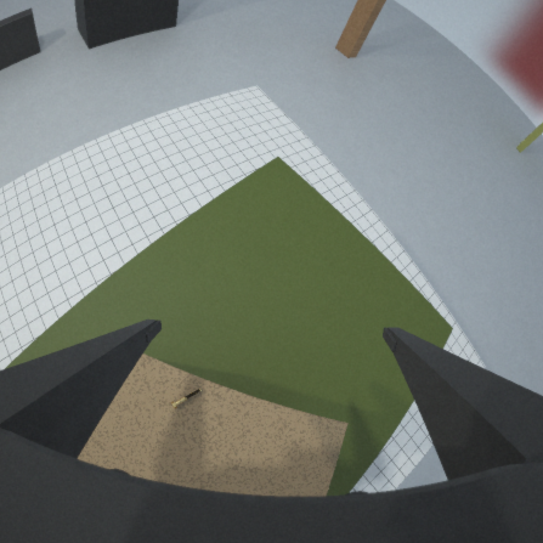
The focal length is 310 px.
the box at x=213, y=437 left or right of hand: left
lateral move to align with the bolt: left: 60 millimeters
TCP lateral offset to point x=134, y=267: left: 157 millimeters
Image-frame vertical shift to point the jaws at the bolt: down
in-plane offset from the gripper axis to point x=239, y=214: left: 50 millimeters, then up: 38 millimeters
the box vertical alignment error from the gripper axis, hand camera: down: 96 millimeters
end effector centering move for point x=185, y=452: left: 59 millimeters, then down: 102 millimeters
